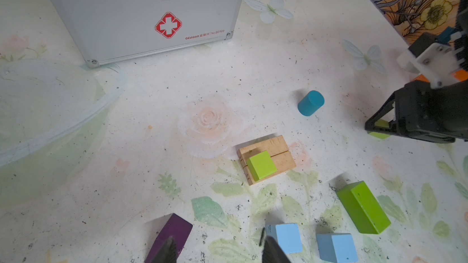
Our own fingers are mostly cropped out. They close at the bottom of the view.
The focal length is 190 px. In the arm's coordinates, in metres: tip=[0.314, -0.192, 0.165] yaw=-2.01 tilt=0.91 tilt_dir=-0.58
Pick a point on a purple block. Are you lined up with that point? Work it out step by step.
Purple block: at (177, 228)
Spot straight below the gripper: (197, 243)
Gap right in the image ≈ -0.024 m
Gap up in the image ≈ 0.015 m
Image right, in the arm's axes = (cos(yaw), sin(yaw)) = (cos(-2.01), sin(-2.01)) = (-0.425, -0.905)
Image up, in the arm's axes = (-sin(yaw), cos(yaw)) = (0.905, -0.425)
Move = gap right · image right + gap up · image up = -0.024 · (-0.425, -0.905) + 0.015 · (0.905, -0.425) = (0.024, 0.015) m
New position = tip + move = (0.314, -0.192) + (0.024, 0.015) = (0.338, -0.177) m
Distance to move = √(0.024² + 0.015²) = 0.028 m
Lined up (within 0.02 m)? 0.028 ≥ 0.02, so no
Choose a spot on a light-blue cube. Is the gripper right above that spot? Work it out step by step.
Light-blue cube: at (335, 244)
Spot straight below the gripper: (197, 243)
Gap right in the image ≈ 0.167 m
Gap up in the image ≈ -0.003 m
Image right, in the arm's axes = (cos(yaw), sin(yaw)) = (cos(-2.01), sin(-2.01)) = (-0.425, -0.905)
Image up, in the arm's axes = (-sin(yaw), cos(yaw)) = (0.905, -0.425)
Move = gap right · image right + gap up · image up = 0.167 · (-0.425, -0.905) + (-0.003) · (0.905, -0.425) = (-0.074, -0.150) m
New position = tip + move = (0.314, -0.192) + (-0.074, -0.150) = (0.240, -0.342) m
Distance to move = √((-0.074)² + (-0.150)²) = 0.167 m
Lined up (within 0.02 m)? 0.167 ≥ 0.02, so no
